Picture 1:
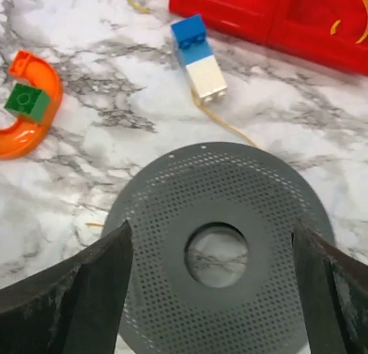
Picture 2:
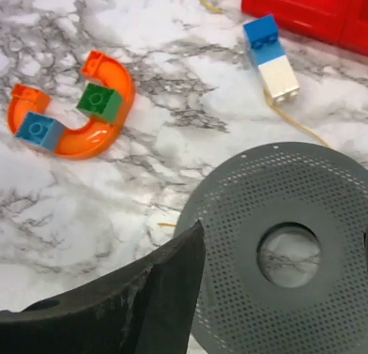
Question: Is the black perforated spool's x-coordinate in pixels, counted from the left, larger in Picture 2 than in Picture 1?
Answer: yes

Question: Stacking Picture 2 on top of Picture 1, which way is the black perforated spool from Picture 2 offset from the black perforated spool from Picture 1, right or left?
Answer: right

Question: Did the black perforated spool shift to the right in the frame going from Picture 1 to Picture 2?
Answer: yes

